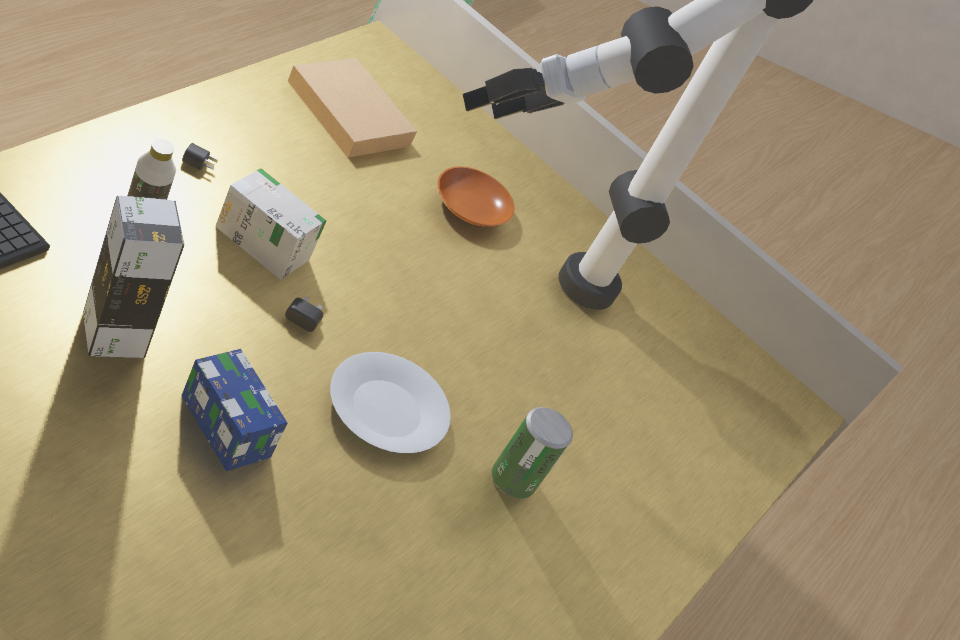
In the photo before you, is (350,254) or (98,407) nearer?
(98,407)

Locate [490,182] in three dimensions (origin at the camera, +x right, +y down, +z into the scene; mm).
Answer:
(17, -226, 2157)

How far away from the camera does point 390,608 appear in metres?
1.55

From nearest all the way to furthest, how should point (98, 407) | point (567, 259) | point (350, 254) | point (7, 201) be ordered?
point (98, 407), point (7, 201), point (350, 254), point (567, 259)

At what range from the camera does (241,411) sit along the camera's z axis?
156.4 centimetres

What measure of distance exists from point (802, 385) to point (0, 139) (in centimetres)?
179.9

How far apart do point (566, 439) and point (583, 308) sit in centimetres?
42.9

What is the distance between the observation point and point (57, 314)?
5.400ft

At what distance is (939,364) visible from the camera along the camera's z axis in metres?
3.74

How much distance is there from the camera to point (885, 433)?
342.4cm

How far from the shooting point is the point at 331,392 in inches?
67.46

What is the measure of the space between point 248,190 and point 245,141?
0.22m

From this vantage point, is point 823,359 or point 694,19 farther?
point 823,359

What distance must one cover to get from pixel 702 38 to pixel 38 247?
892mm

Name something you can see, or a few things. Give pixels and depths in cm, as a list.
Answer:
- bottle [154,172]: 175.4 cm
- plate [390,402]: 176.5 cm

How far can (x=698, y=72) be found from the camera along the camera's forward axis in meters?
1.81

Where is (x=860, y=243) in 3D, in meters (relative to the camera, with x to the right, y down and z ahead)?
(1.165, -0.234, 4.018)

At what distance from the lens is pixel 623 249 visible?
2009 millimetres
